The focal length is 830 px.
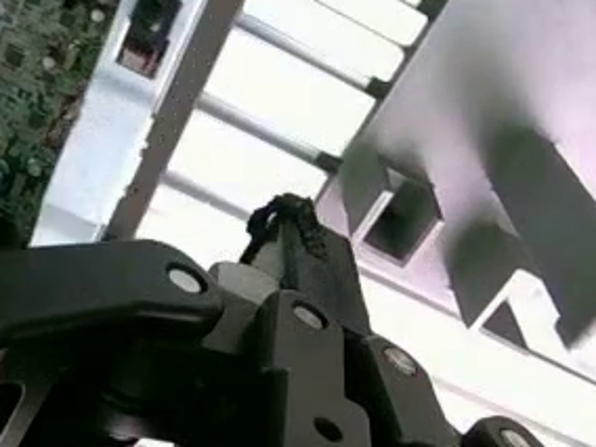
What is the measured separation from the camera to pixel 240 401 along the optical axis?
109mm

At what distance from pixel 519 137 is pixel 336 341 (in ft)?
0.911

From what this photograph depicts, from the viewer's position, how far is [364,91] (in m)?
0.373

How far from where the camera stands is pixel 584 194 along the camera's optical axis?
1.056 ft

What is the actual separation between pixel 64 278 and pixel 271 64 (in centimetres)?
27.4

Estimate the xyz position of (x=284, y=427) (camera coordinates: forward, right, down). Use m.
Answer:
(0.091, -0.002, 0.023)

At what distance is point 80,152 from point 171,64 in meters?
0.031

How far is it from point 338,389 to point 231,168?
287 millimetres

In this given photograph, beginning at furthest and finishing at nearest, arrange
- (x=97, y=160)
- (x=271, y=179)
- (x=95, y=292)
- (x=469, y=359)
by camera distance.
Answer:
(x=469, y=359) > (x=271, y=179) > (x=97, y=160) > (x=95, y=292)

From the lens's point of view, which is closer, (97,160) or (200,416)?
(200,416)

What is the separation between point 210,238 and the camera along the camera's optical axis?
0.402 metres

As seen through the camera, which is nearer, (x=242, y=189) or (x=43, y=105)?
(x=43, y=105)

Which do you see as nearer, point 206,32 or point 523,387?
point 206,32

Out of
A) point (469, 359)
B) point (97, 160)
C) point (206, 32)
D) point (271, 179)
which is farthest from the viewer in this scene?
point (469, 359)

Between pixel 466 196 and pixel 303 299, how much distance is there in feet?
0.900

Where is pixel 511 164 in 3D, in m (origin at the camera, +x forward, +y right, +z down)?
(0.379, 0.093, -0.025)

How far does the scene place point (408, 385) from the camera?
123 mm

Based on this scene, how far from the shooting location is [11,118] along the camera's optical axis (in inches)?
13.92

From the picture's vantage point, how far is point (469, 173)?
1.260 ft

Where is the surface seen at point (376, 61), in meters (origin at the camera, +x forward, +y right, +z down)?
(0.367, 0.033, -0.068)

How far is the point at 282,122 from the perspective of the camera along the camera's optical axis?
0.378 metres

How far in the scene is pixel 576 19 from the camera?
357 mm

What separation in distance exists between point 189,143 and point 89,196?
0.177 m
